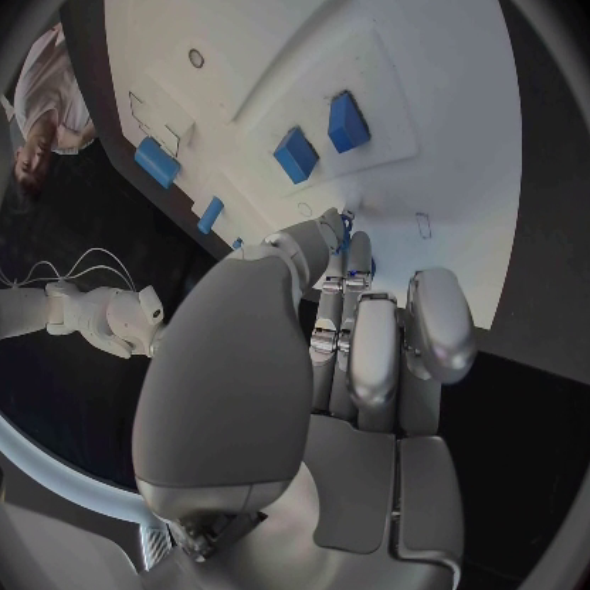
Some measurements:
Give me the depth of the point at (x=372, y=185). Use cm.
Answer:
11 cm from the camera.
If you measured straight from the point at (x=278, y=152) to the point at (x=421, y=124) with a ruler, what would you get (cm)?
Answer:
The distance is about 8 cm.
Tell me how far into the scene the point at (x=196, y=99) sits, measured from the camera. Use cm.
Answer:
Close to 11 cm.
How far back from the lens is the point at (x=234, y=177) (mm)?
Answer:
Maybe 184 mm.
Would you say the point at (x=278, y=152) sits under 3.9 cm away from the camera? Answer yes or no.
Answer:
no
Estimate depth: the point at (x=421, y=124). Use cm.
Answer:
I'd say 7 cm.
